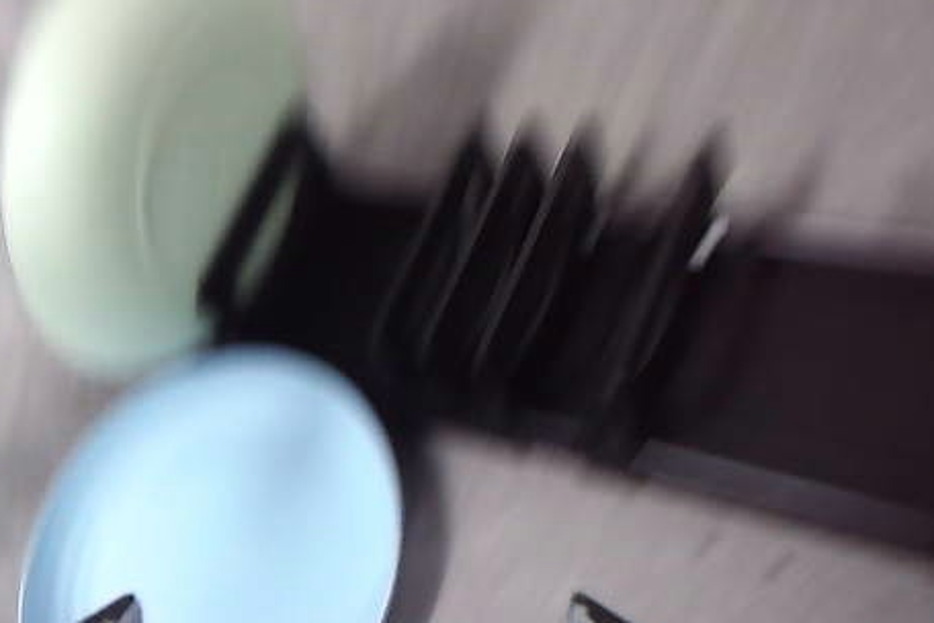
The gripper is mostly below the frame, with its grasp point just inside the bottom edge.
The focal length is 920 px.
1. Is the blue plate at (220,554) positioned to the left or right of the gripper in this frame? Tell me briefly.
Left.
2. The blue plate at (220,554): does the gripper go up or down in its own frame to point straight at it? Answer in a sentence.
It's down in the gripper's frame.
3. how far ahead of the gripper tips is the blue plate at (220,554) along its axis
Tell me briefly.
Estimated 278 mm.
